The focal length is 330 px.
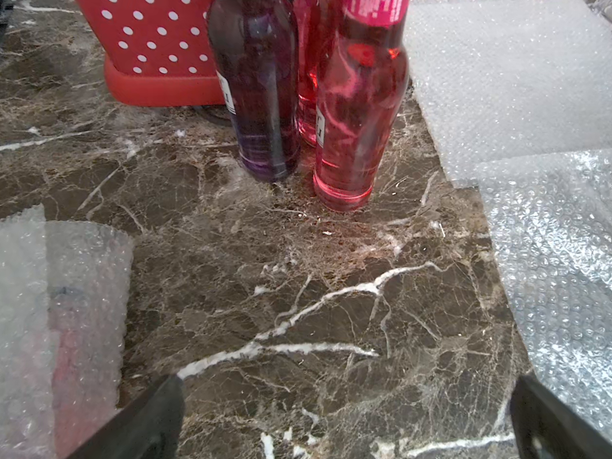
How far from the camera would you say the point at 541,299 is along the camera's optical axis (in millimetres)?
256

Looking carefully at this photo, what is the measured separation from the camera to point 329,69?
0.17 meters

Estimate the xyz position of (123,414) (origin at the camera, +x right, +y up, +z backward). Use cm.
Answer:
(-4.2, -4.0, -8.6)

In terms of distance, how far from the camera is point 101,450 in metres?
0.08

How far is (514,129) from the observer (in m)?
0.32

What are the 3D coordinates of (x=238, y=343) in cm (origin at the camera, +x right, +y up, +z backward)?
(-4.7, -7.7, -25.1)

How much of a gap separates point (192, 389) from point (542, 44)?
20.14 inches

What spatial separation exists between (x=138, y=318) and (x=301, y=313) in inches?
4.63

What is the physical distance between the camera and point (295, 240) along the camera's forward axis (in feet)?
0.92

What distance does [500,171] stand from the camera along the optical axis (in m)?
0.30

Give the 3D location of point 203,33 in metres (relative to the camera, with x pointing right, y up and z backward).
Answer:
(-0.079, 0.145, -0.261)

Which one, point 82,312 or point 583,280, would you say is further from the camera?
point 583,280

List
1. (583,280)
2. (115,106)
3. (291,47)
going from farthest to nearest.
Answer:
(115,106) > (583,280) > (291,47)

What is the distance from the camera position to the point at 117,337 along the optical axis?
0.22m

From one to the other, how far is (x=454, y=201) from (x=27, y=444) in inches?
12.44

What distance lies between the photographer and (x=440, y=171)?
30.6 cm

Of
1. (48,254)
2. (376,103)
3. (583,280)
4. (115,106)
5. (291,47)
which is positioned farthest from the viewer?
(115,106)

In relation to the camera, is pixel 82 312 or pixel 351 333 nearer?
pixel 82 312

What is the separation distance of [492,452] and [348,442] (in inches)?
3.94

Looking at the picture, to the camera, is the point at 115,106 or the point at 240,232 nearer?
the point at 240,232

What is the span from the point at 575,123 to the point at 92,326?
46.3cm

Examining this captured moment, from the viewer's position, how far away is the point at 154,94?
308 millimetres

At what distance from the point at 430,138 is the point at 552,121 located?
14.3 centimetres
